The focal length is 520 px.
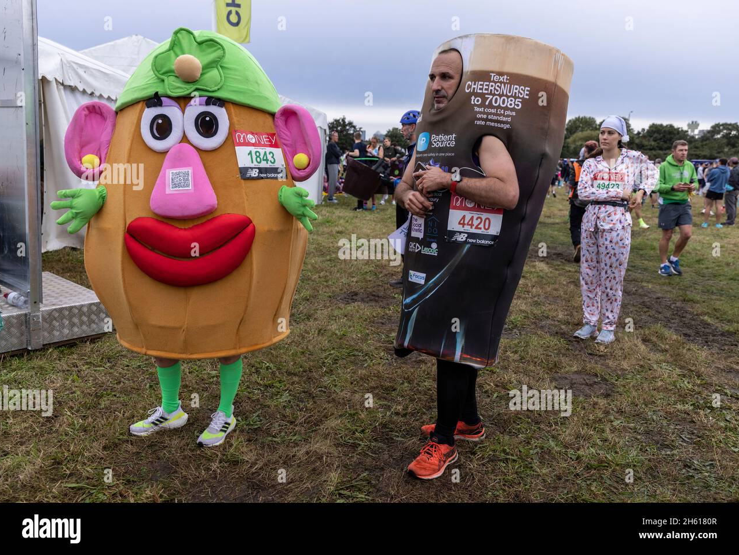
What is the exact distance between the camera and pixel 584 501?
2553 millimetres

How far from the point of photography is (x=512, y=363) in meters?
4.18

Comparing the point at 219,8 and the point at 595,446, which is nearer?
the point at 595,446

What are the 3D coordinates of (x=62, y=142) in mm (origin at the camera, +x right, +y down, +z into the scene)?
(-4120, -1802, 7031)

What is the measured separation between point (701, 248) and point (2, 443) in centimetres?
1115

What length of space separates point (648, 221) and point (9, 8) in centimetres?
1444

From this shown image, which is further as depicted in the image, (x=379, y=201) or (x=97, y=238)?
(x=379, y=201)

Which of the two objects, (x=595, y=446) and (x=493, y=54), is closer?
(x=493, y=54)

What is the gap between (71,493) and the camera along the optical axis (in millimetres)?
2451

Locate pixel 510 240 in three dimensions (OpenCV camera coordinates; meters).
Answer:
(0.63, -0.17, 2.35)

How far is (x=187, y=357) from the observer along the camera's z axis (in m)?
2.48

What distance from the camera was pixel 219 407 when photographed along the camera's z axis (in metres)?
2.95

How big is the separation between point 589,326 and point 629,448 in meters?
1.94

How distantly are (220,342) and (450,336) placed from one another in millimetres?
1085

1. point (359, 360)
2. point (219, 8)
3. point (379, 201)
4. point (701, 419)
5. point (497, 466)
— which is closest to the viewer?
point (497, 466)

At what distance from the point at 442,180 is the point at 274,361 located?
2278 millimetres

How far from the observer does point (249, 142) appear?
2381 mm

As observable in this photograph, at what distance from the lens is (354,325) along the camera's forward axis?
4.89 meters

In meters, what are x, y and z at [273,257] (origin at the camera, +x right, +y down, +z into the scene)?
(-0.46, -0.09, 2.48)

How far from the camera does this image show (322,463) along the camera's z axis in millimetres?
2777

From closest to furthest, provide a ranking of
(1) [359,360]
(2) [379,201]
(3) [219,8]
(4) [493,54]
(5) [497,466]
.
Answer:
(4) [493,54], (5) [497,466], (1) [359,360], (3) [219,8], (2) [379,201]

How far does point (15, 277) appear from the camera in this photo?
4.16 metres

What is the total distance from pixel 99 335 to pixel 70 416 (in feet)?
4.43
